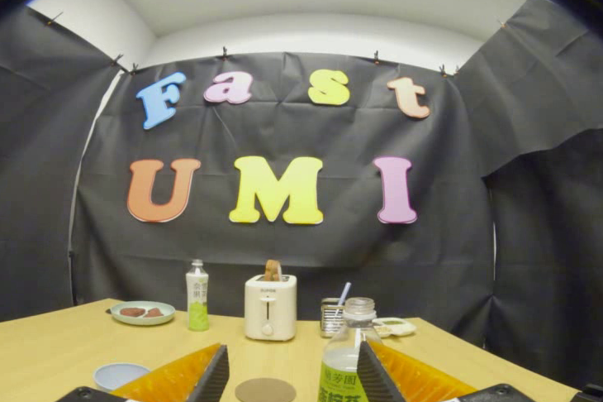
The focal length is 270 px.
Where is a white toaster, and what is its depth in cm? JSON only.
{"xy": [269, 307], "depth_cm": 58.6}
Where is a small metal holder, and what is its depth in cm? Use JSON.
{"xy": [331, 317], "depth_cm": 62.4}
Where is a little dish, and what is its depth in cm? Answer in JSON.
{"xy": [395, 326], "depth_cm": 61.5}
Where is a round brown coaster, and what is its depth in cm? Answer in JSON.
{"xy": [266, 392], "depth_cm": 32.5}
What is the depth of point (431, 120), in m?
0.86
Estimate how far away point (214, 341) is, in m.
0.55
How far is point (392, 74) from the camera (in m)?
0.93
